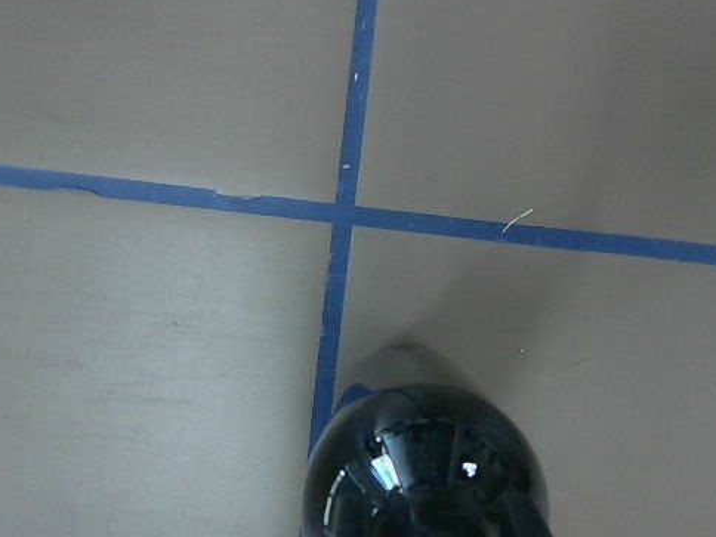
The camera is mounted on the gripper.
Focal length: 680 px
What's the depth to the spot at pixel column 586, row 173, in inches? 13.4
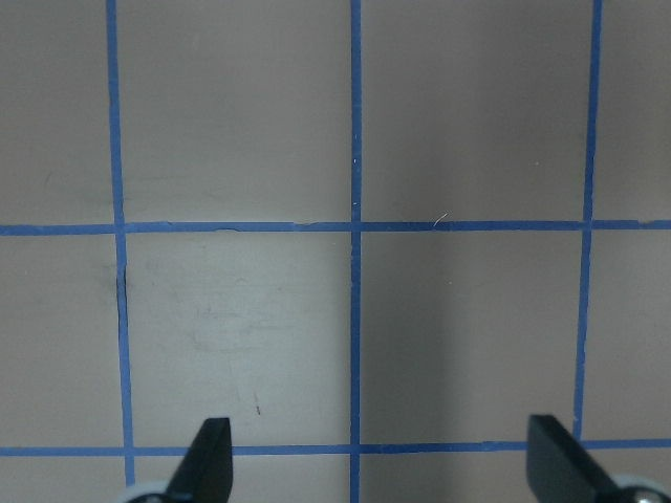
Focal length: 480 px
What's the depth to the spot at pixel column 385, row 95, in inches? 19.2
